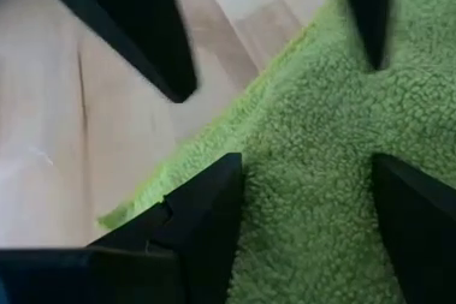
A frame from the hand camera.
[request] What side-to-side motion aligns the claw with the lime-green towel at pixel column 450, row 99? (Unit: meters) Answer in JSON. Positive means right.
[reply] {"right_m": 0.04}
